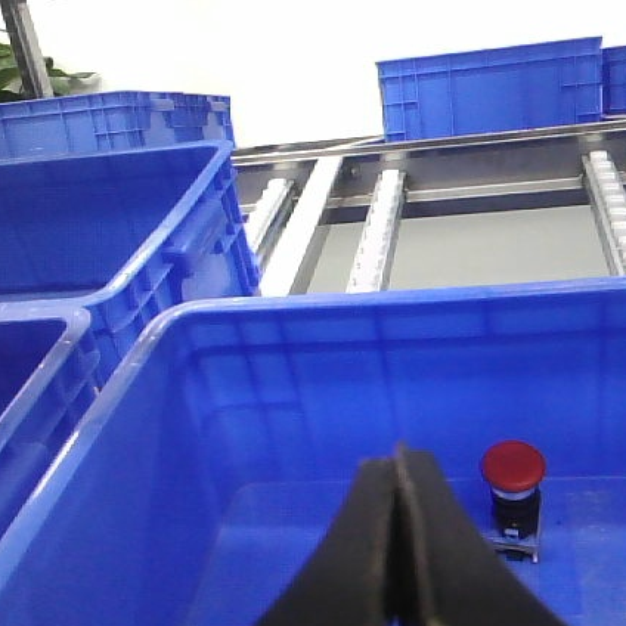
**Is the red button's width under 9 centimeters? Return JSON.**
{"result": true}

